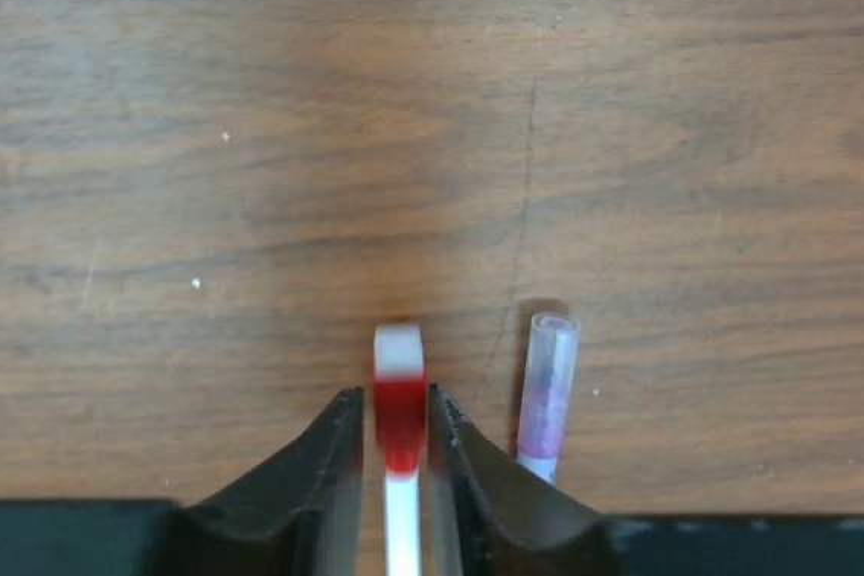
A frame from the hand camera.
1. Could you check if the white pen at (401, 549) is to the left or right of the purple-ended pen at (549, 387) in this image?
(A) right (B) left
(B) left
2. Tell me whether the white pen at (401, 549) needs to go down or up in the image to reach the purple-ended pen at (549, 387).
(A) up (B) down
(A) up
